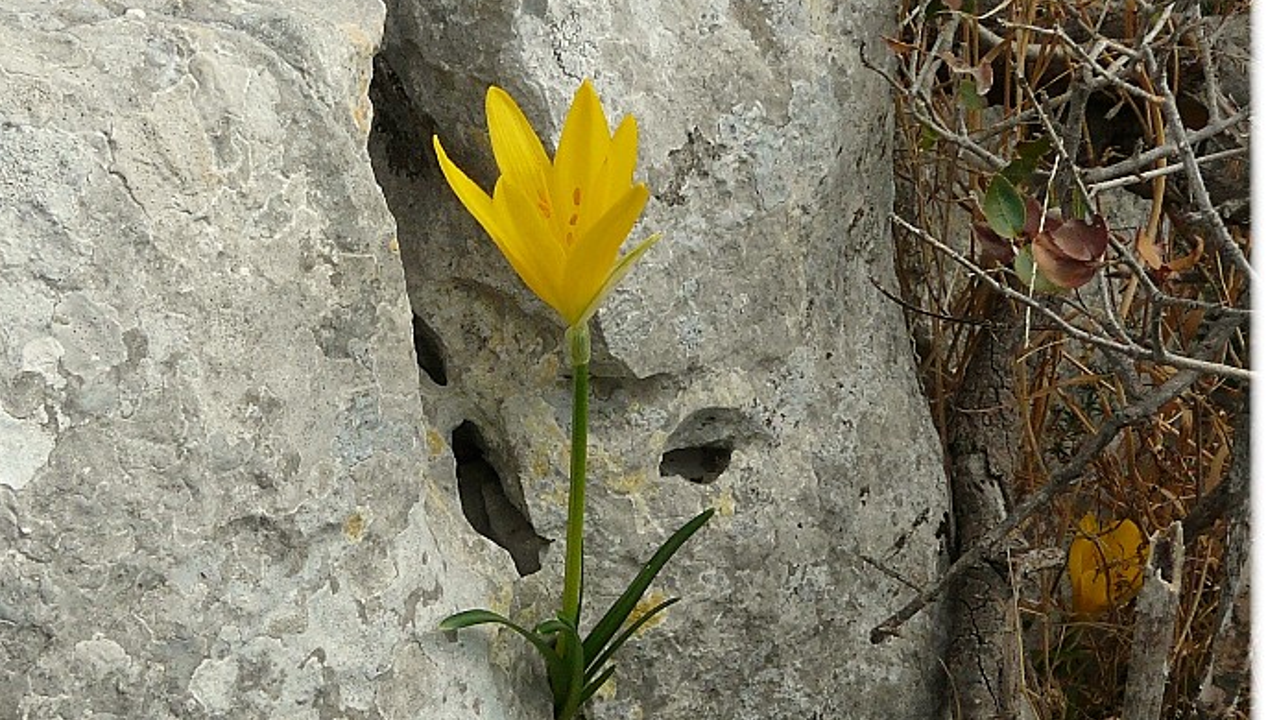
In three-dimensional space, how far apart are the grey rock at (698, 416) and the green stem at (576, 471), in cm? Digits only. 7
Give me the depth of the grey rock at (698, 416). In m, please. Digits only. 0.59
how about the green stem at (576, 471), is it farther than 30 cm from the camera yes
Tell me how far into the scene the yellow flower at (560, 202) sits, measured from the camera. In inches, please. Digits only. 20
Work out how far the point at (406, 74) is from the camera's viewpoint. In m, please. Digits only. 0.57
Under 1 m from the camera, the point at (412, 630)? yes
